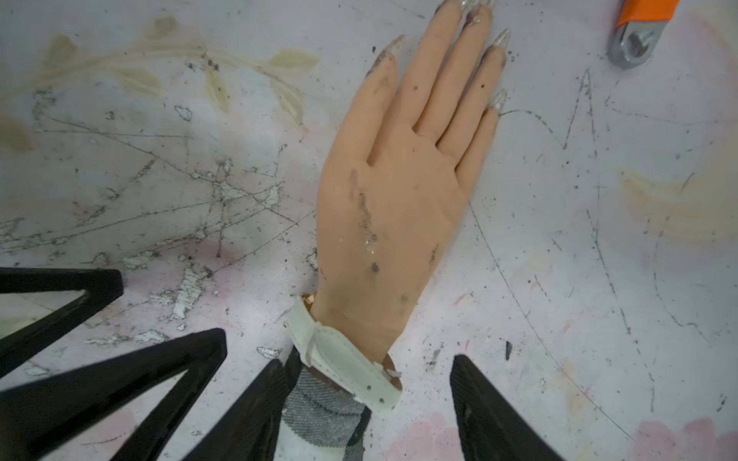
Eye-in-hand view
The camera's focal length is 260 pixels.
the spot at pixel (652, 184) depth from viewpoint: 18 cm
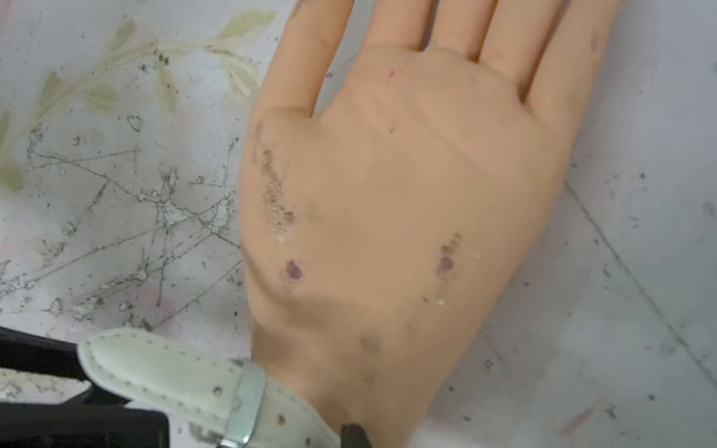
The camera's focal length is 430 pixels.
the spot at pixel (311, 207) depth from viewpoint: 11 cm
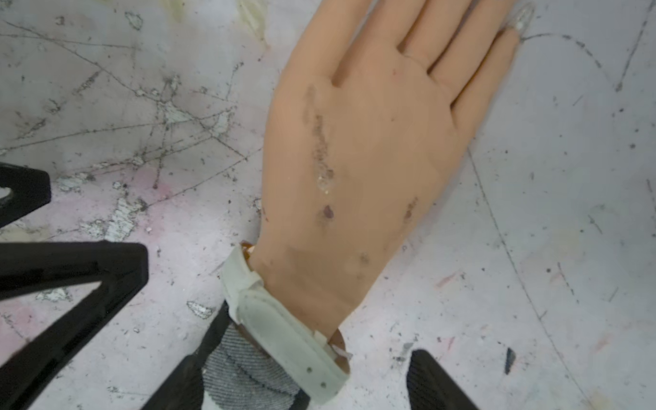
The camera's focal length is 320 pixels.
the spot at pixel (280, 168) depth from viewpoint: 11 cm
